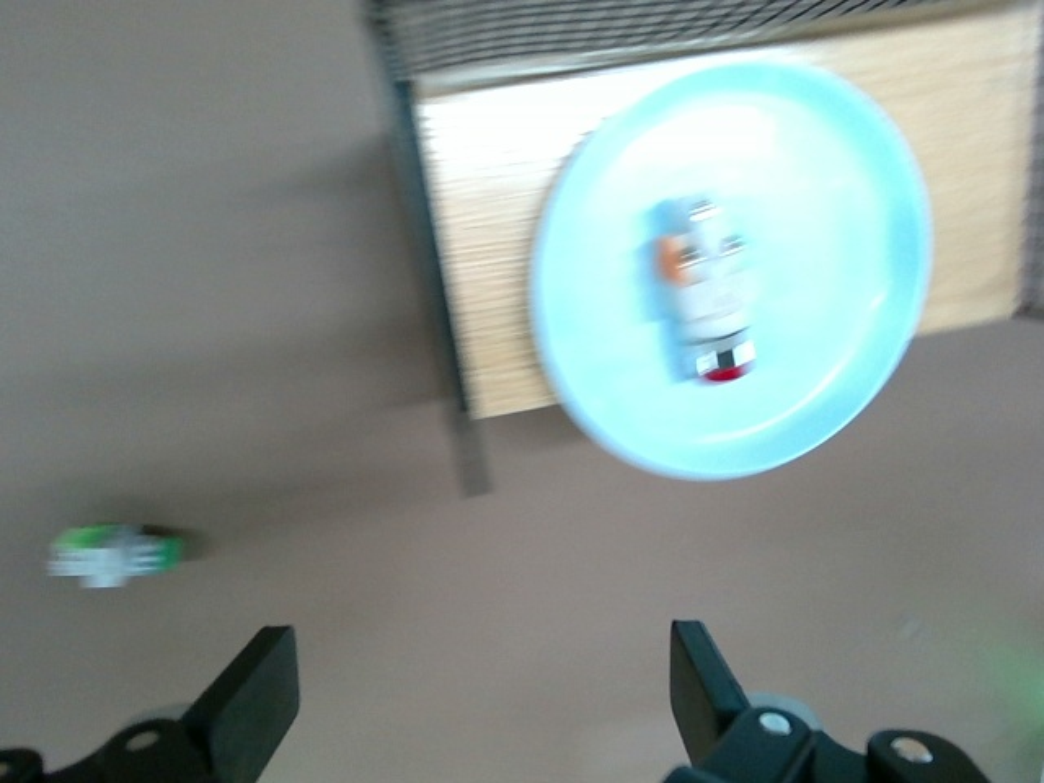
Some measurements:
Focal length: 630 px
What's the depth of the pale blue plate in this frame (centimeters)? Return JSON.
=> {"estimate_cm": 28.7}
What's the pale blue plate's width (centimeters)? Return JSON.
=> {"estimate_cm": 19.0}
